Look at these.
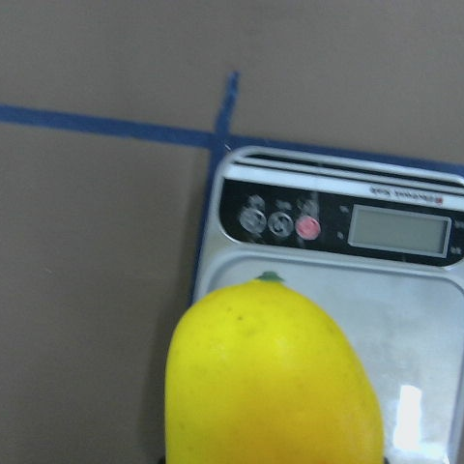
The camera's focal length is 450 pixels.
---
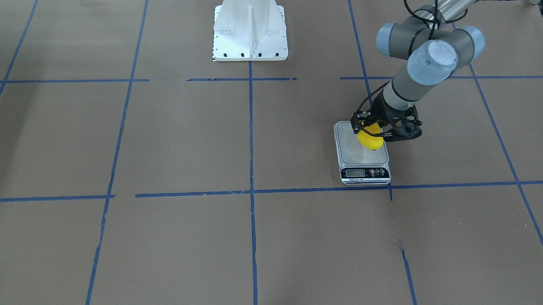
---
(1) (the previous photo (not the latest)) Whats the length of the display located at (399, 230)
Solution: 5.4 cm
